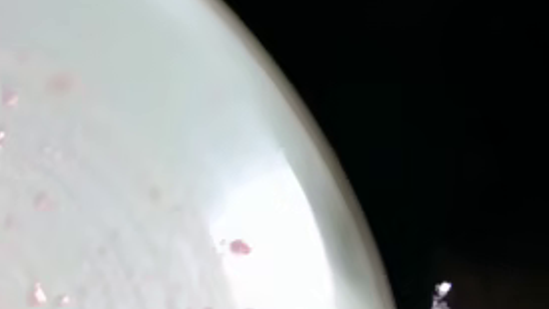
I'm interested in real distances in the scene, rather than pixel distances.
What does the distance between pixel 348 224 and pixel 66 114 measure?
0.053m

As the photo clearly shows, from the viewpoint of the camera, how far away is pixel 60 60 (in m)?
0.115

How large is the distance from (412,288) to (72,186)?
6.5 centimetres

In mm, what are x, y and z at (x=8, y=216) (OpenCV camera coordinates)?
(-51, 12, 130)

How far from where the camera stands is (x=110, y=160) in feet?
0.389

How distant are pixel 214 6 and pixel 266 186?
0.102 ft

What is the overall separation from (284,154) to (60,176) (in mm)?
43

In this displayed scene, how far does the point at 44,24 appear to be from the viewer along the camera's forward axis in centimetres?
11.4

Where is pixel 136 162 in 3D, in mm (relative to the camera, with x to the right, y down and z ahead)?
(-24, 2, 117)

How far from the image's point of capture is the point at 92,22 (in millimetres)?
111

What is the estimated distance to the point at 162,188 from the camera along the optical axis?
11.7 centimetres

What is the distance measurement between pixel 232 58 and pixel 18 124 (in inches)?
1.70

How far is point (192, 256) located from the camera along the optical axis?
120mm

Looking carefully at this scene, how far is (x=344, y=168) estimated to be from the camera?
0.373 ft

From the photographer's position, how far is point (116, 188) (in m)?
0.120

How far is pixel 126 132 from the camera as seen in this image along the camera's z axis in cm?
11.6

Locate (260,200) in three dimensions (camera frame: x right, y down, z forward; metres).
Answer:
(-0.002, 0.008, 0.113)
